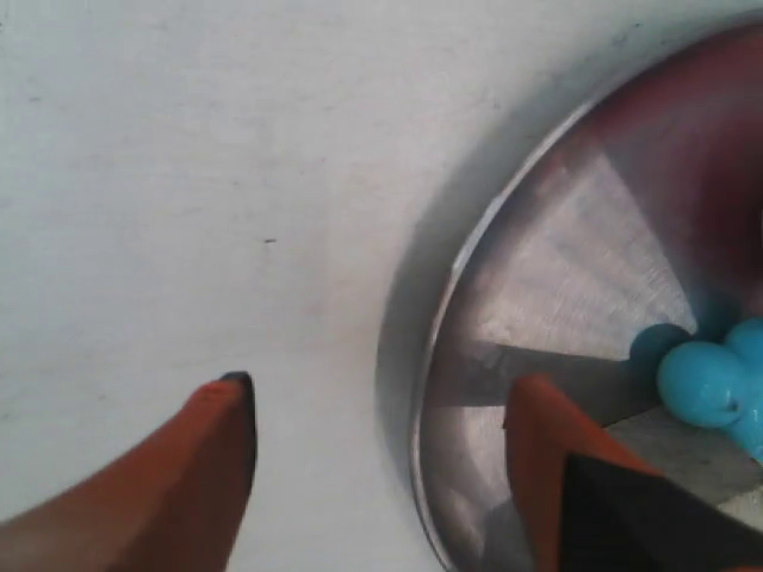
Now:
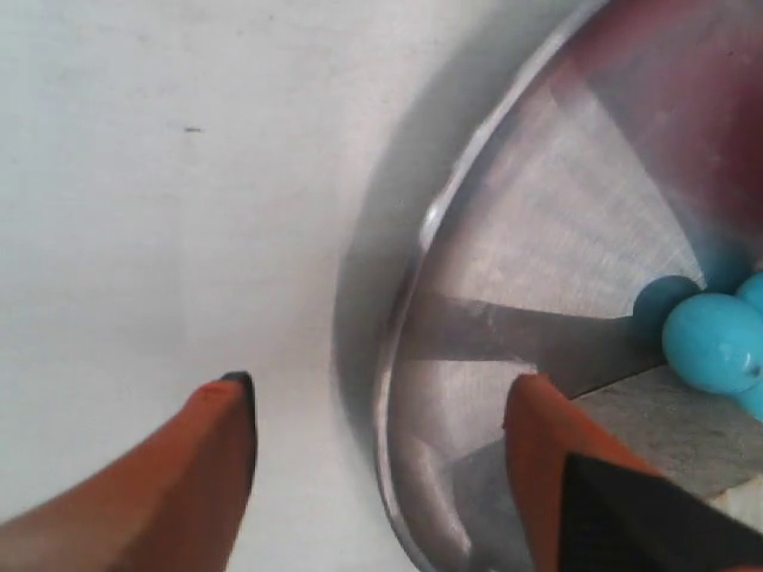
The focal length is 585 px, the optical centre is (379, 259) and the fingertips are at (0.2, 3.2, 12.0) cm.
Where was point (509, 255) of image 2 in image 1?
[523, 302]
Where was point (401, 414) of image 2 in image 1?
[434, 461]
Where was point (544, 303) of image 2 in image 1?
[553, 345]
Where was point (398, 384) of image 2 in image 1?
[429, 428]
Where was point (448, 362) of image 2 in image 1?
[471, 408]
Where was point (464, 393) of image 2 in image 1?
[487, 438]
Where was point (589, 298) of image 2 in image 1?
[593, 341]
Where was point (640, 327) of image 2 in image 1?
[637, 370]
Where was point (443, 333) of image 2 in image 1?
[466, 378]
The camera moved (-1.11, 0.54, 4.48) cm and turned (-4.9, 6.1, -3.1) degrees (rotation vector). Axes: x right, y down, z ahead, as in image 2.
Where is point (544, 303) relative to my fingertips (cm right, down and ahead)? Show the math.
Match in image 1: (553, 345)
Lens distortion: small
Without the rotation = (553, 345) rotated by (4.9, -6.1, 3.1) degrees = (482, 300)
Shift in x = 482 − 544 = -62 px
Pixels from centre = 482 − 379 = 103 px
Depth = (focal length × move right − pixels from centre × move ahead) ÷ shift = (585 × (-1.11) − 103 × 4.48) ÷ (-62) = (-649.35 − 461.44) ÷ (-62) = -1110.79 ÷ (-62) = 17.9 cm
Right of the camera = (x − centre x) × depth ÷ focal length = (544 − 379) × 17.9 ÷ 585 = 5.0 cm
Down from the camera = (y − centre y) × depth ÷ focal length = (303 − 259) × 17.9 ÷ 585 = 1.3 cm
From the fingertips = (right, down, depth) − fingertips = (5.0, 1.3, 17.9) − (0.2, 3.2, 12.0) = (4.8, -1.9, 5.9) cm
Between the fingers? no
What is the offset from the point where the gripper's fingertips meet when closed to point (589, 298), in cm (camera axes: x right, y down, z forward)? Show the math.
Match in image 1: (593, 341)
Lens distortion: small
Without the rotation = (593, 341) rotated by (4.9, -6.1, 3.1) degrees = (520, 298)
Shift in x = 520 − 589 = -69 px
Pixels from centre = 520 − 379 = 141 px
Depth = (focal length × move right − pixels from centre × move ahead) ÷ shift = (585 × (-1.11) − 141 × 4.48) ÷ (-69) = (-649.35 − 631.68) ÷ (-69) = -1281.03 ÷ (-69) = 18.6 cm
Right of the camera = (x − centre x) × depth ÷ focal length = (589 − 379) × 18.6 ÷ 585 = 6.7 cm
Down from the camera = (y − centre y) × depth ÷ focal length = (298 − 259) × 18.6 ÷ 585 = 1.2 cm
From the fingertips = (right, down, depth) − fingertips = (6.7, 1.2, 18.6) − (0.2, 3.2, 12.0) = (6.5, -2.0, 6.6) cm
Between the fingers? no
